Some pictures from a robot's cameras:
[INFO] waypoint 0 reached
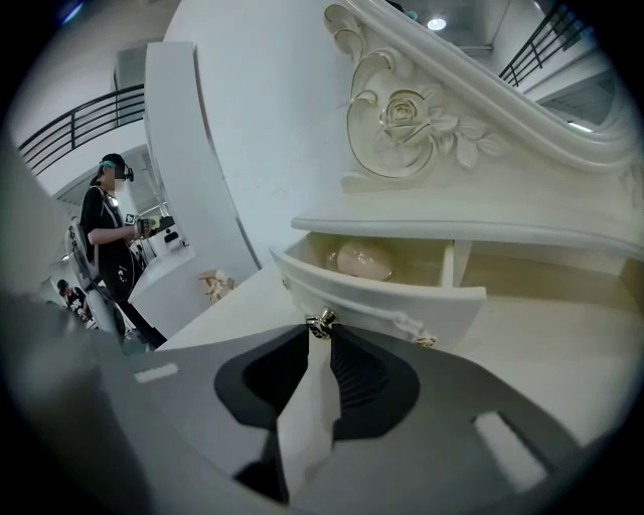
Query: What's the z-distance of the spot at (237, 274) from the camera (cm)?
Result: It's about 77.4 cm away.
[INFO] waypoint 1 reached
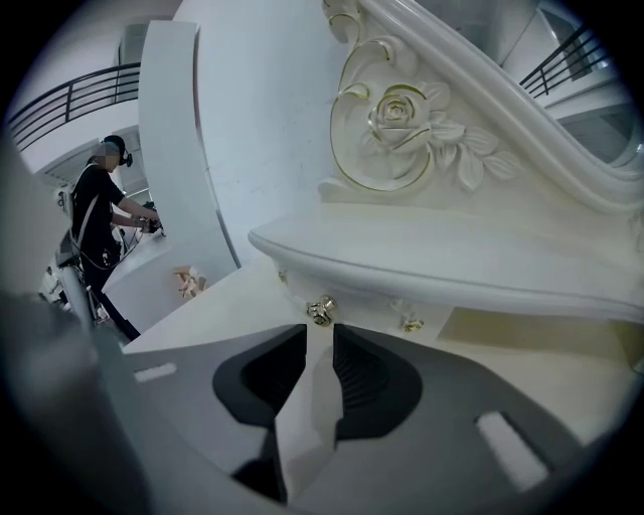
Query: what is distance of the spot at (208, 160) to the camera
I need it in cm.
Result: Approximately 52.9 cm.
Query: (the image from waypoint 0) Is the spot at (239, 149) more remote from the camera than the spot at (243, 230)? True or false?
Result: False.
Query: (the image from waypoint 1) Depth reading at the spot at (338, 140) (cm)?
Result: Around 17.0 cm.
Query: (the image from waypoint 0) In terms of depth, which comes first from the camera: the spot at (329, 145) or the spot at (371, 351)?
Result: The spot at (371, 351) is in front.
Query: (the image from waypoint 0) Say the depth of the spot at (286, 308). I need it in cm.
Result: Estimated at 19.9 cm.
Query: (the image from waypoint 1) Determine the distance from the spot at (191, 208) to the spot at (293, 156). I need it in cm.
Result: About 60.5 cm apart.
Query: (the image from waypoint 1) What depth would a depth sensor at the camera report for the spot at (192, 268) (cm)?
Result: It's 48.8 cm away.
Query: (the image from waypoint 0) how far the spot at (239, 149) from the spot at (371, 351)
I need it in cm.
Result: Estimated: 67.7 cm.
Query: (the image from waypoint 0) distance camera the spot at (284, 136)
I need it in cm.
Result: It's 32.8 cm away.
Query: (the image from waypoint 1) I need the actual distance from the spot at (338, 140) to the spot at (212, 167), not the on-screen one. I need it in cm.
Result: Looks like 66.0 cm.
